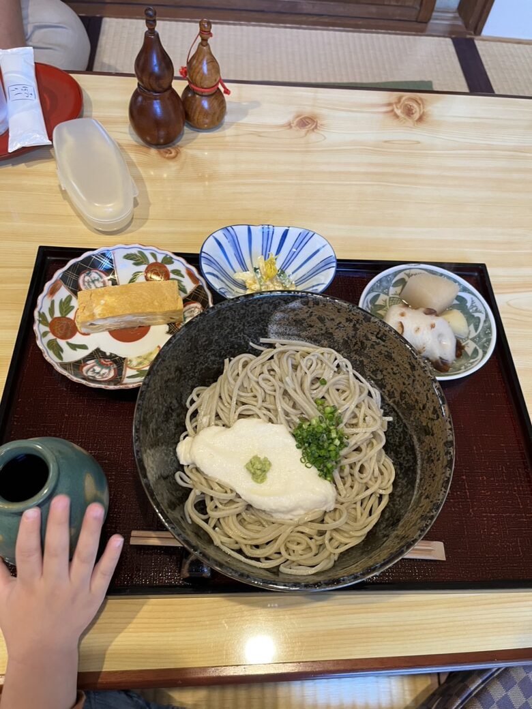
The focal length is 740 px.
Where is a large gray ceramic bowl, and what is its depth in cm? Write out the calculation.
Location: (369, 357)
Opposite edges: (147, 374), (451, 474)
Size in pixels = √((451 − 147)² + (474 − 374)²) = 320 px
True size ≈ 22.4 cm
Distance from the camera = focal length × true size / size in pixels = 740 × 22.4 / 320 = 51.8 cm
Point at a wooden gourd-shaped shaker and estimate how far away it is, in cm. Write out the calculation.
Location: (155, 91)
Opposite edges: (149, 7), (159, 144)
Size in pixels = √((159 − 149)² + (144 − 7)²) = 137 px
True size ≈ 12.5 cm
Distance from the camera = focal length × true size / size in pixels = 740 × 12.5 / 137 = 67.5 cm
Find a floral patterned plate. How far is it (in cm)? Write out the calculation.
Location: (114, 344)
Opposite edges: (48, 358), (187, 262)
Size in pixels = √((187 − 48)² + (358 − 262)²) = 169 px
True size ≈ 13.9 cm
Distance from the camera = focal length × true size / size in pixels = 740 × 13.9 / 169 = 60.9 cm
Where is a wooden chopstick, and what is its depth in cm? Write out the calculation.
Location: (170, 540)
Opposite edges: (131, 538), (444, 551)
Size in pixels = √((444 − 131)² + (551 − 538)²) = 313 px
True size ≈ 22.3 cm
Distance from the camera = focal length × true size / size in pixels = 740 × 22.3 / 313 = 52.7 cm
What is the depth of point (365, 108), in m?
0.77
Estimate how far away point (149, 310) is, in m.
0.60
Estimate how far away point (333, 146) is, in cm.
74.4
